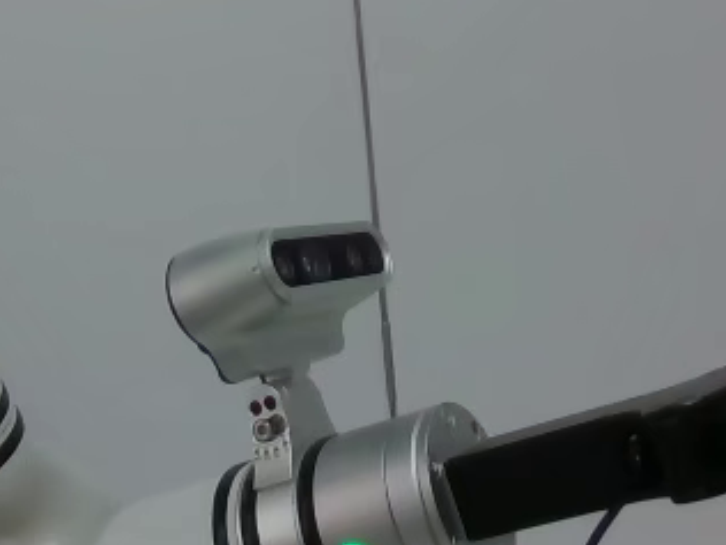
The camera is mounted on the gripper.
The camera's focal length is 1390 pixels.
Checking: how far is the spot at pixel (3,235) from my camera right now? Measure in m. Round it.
about 0.77 meters
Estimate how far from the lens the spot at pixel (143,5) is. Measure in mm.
about 782 millimeters
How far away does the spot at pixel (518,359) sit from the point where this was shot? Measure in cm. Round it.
about 81 centimeters
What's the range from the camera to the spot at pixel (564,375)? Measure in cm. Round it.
about 81 centimeters
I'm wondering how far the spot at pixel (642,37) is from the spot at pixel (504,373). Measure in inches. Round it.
about 8 inches
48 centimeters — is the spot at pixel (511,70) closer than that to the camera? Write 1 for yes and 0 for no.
0
